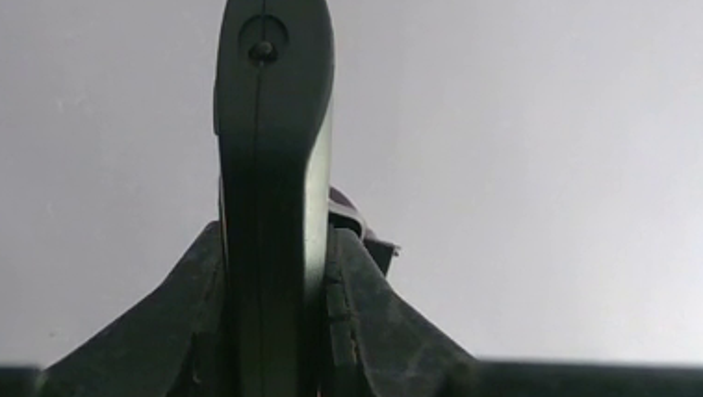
| depth at the spot at pixel (698, 217) | 100.7 centimeters. |
| depth at the spot at pixel (204, 162) | 83.2 centimeters. |
| depth at the spot at pixel (384, 308) | 10.1 centimeters. |
| depth at the spot at pixel (82, 204) | 79.9 centimeters. |
| depth at the spot at pixel (642, 256) | 99.0 centimeters. |
| depth at the spot at pixel (310, 30) | 9.4 centimeters. |
